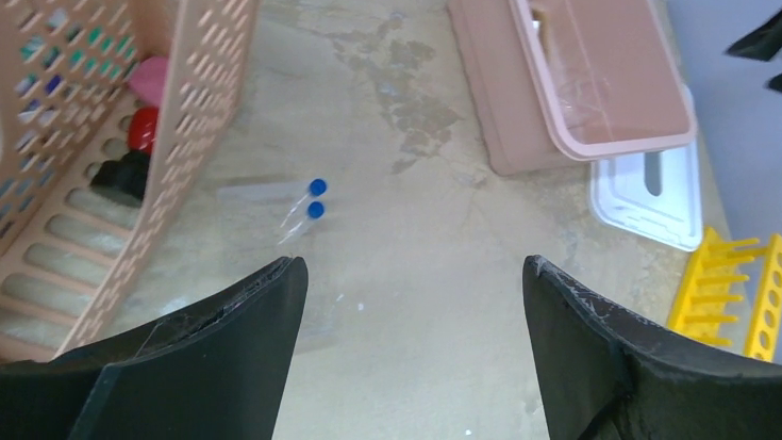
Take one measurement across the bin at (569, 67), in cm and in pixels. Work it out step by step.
Actual size ≈ 23.4 cm
Opposite edges: (465, 69), (656, 18)
Size in the image = √((656 − 465)² + (69 − 18)²) = 198 px
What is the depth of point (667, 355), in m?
0.071
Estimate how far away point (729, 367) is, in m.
0.062
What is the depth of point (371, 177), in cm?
47.4
